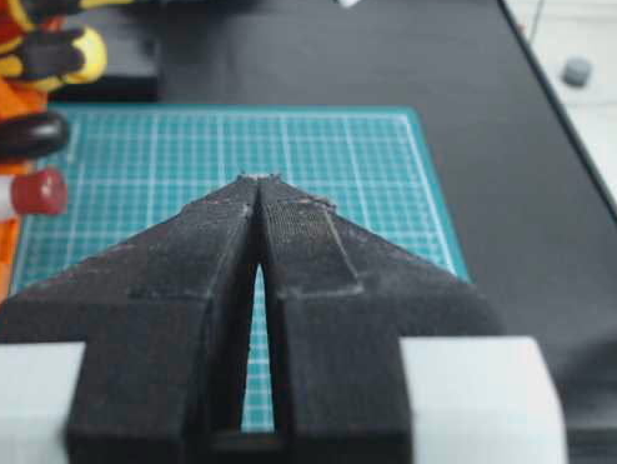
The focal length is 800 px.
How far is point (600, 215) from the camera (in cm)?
56.0
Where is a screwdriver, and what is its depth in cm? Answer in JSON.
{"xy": [41, 60], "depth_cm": 35.9}
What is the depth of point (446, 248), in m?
0.520
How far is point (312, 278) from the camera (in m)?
0.084
